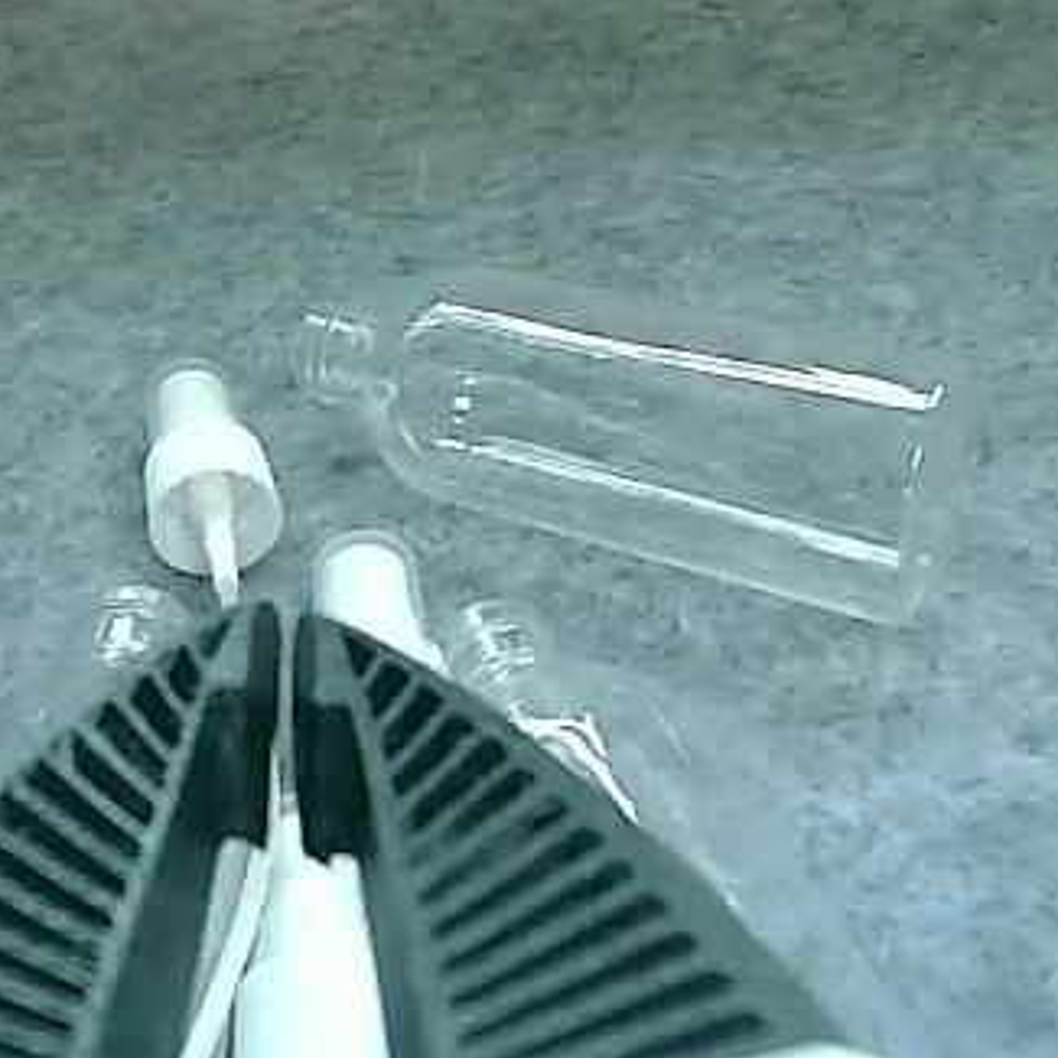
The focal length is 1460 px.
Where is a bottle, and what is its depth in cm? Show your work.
Location: (636, 424)
Endpoints: (299, 348), (948, 504)
Size in the image = √((948 - 299)² + (504 - 348)²) = 667 px
Actual size ≈ 11.3 cm
Depth = focal length × actual size / size in the image = 1460 × 11.3 / 667 = 24.7 cm
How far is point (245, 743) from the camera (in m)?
0.118
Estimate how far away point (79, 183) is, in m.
0.365
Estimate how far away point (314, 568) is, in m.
0.251
